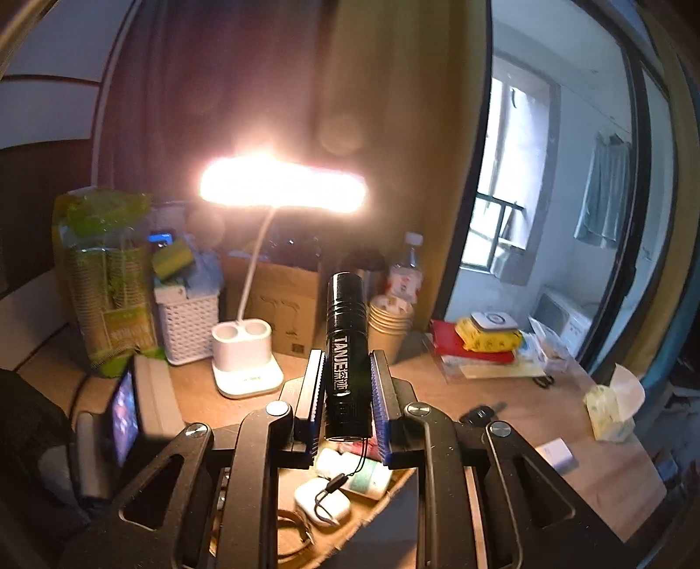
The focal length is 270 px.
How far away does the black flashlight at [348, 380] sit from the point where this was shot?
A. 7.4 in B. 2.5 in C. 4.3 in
C

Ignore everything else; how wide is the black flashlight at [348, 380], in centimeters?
1.8 cm.

